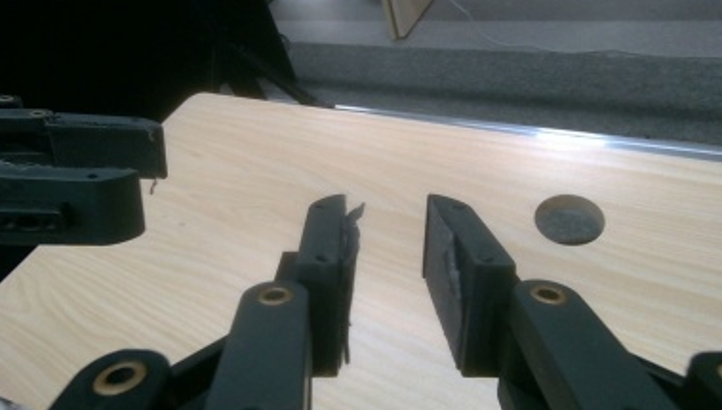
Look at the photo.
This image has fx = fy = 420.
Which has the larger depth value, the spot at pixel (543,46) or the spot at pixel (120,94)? the spot at pixel (543,46)
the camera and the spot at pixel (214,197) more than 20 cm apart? yes
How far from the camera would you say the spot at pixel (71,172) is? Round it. 10 cm
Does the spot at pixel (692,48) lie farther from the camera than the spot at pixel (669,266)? yes
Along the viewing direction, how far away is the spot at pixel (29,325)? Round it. 41 cm
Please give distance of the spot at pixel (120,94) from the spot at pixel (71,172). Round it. 123 cm
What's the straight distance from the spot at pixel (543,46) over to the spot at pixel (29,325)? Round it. 152 cm
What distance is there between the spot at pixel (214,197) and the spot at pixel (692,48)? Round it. 145 cm
